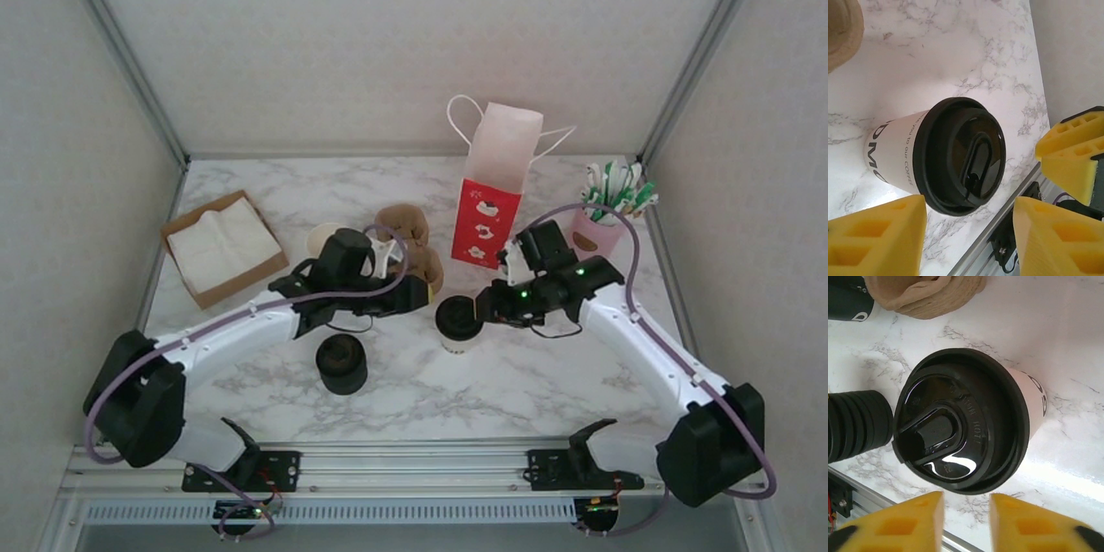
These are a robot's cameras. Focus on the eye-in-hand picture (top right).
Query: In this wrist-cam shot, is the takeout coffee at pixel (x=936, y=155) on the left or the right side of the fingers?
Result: left
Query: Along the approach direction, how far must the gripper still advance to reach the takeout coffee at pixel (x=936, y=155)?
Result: 0.048 m
